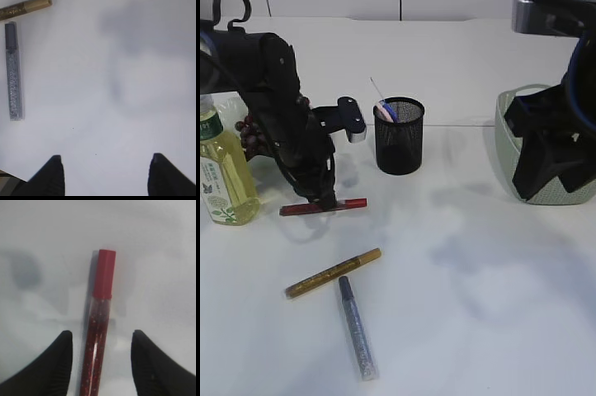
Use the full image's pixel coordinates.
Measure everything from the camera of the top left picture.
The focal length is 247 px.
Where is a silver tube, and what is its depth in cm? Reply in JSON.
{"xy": [14, 78], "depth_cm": 34.0}
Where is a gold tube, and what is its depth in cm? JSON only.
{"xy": [5, 13], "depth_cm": 32.9}
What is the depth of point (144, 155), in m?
0.330
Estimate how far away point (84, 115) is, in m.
0.338
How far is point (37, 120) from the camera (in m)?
0.352
